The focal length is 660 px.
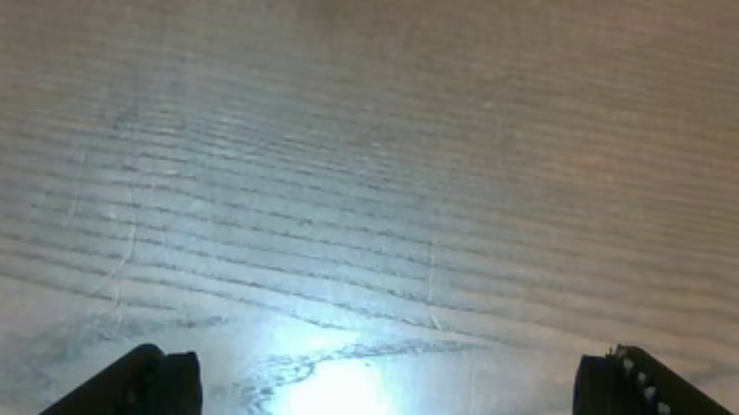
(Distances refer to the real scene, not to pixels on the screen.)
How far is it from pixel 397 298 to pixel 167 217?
95mm

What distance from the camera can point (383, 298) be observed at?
26.7 cm

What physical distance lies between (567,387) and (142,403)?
23.6 cm

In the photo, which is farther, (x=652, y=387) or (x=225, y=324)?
(x=225, y=324)

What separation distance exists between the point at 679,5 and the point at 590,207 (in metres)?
0.086

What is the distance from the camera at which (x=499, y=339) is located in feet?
0.909

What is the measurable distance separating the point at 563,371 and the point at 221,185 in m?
0.163

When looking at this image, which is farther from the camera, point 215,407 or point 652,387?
point 215,407

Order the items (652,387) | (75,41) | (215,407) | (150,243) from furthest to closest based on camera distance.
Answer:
1. (215,407)
2. (150,243)
3. (75,41)
4. (652,387)

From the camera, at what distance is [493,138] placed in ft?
0.825

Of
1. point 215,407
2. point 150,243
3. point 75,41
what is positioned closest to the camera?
point 75,41

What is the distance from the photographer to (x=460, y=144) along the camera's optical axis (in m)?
0.251

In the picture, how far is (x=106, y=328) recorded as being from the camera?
26.1 centimetres

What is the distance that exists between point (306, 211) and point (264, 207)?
0.053 feet

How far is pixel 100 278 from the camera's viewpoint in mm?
255

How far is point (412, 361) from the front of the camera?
0.277 meters

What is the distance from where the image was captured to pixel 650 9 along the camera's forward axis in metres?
0.242

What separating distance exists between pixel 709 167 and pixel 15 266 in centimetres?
27.4

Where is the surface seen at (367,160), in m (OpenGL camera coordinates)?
(-0.001, 0.018, -0.250)

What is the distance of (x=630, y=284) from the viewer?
275 millimetres

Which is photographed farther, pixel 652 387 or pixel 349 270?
pixel 349 270

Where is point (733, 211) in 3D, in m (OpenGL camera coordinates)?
(0.152, -0.002, -0.269)

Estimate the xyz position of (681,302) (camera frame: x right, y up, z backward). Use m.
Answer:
(0.133, -0.040, -0.279)
